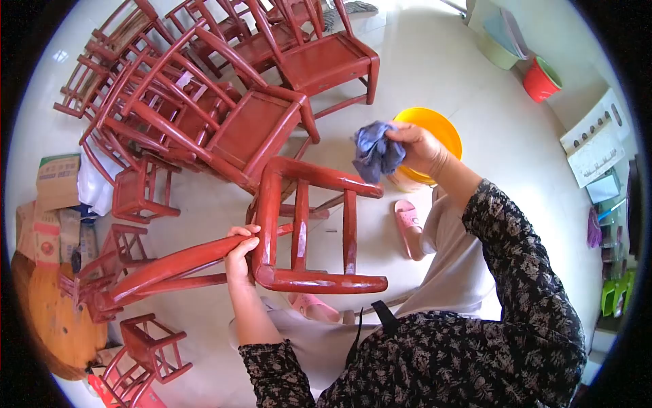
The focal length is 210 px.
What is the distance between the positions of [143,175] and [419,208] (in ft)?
4.040

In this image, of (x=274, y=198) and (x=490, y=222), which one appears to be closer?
(x=490, y=222)

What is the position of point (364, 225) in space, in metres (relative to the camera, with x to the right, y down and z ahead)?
(0.164, 0.079, 0.842)

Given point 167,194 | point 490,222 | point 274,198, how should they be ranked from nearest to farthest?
1. point 490,222
2. point 274,198
3. point 167,194

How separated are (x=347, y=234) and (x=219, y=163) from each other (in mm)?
482

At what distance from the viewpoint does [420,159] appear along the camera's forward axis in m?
0.322

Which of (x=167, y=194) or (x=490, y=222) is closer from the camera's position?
(x=490, y=222)

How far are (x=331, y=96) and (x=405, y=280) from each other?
36.44 inches

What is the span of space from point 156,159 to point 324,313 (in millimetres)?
1112

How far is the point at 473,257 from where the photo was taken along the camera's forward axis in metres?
0.334

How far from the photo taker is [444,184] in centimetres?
32.1

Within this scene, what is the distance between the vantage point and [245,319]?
32.4 cm

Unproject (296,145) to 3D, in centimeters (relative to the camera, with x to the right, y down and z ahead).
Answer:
(-14.2, -30.8, 103.6)

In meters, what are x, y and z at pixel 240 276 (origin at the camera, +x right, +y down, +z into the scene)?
(-0.155, 0.131, 0.348)

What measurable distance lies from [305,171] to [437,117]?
1.558 ft

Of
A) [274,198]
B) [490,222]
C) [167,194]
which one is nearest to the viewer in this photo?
[490,222]

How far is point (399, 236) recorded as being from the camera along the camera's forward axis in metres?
0.805

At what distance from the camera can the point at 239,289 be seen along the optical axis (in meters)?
0.343

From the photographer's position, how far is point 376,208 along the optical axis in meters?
0.837

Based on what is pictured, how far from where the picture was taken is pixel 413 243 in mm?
696

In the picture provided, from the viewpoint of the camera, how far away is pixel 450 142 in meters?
0.577

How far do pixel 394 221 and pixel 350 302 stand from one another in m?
0.375
